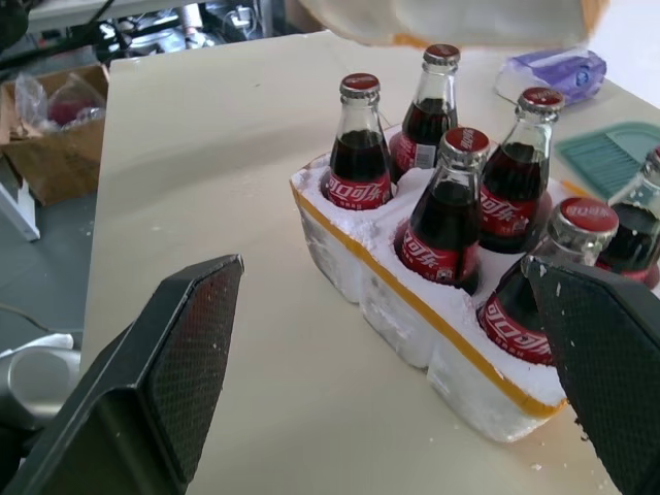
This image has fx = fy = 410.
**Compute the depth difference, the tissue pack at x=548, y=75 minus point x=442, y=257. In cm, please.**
Around 32.4 cm.

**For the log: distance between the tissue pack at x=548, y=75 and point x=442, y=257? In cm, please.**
Around 48.2 cm.

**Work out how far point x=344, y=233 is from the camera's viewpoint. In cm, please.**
Around 29.5 cm.

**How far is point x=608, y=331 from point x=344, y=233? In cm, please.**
Around 22.9 cm.

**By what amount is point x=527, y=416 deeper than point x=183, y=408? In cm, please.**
Around 15.1 cm.

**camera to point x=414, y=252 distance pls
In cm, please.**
Around 27.2 cm.

